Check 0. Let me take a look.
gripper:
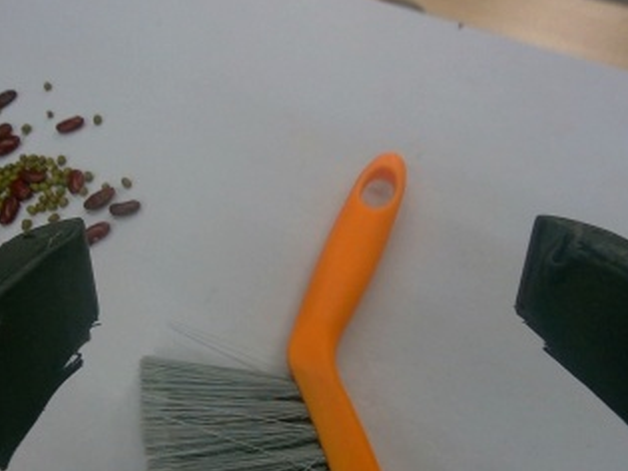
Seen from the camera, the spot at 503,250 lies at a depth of 0.213 m.
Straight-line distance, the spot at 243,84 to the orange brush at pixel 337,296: 0.148 m.
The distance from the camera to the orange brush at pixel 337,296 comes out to 0.187 m.
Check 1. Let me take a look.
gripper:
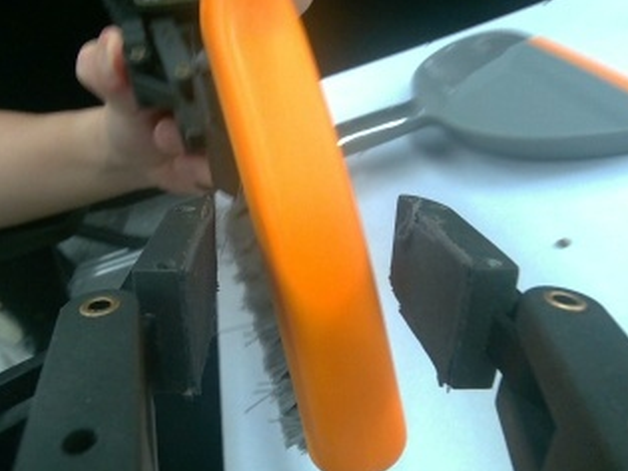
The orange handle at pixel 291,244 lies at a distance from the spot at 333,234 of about 0.008 m.
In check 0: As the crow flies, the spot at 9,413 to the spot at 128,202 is 0.164 m.
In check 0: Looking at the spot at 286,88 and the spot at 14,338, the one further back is the spot at 286,88.
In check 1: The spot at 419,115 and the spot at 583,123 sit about 0.110 m from each other.
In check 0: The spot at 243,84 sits 0.260 m from the camera.
